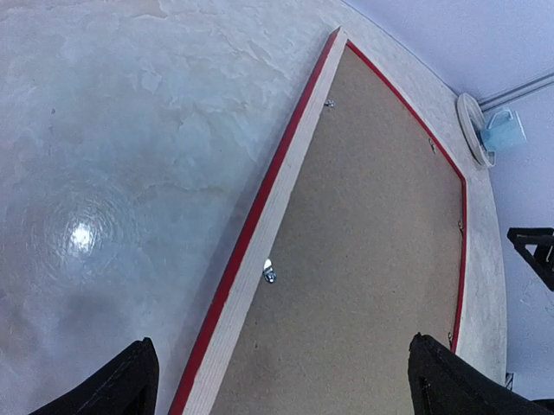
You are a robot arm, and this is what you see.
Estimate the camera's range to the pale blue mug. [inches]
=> About 21.7 inches from the camera.
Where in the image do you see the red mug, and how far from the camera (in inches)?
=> I can't see the red mug here.
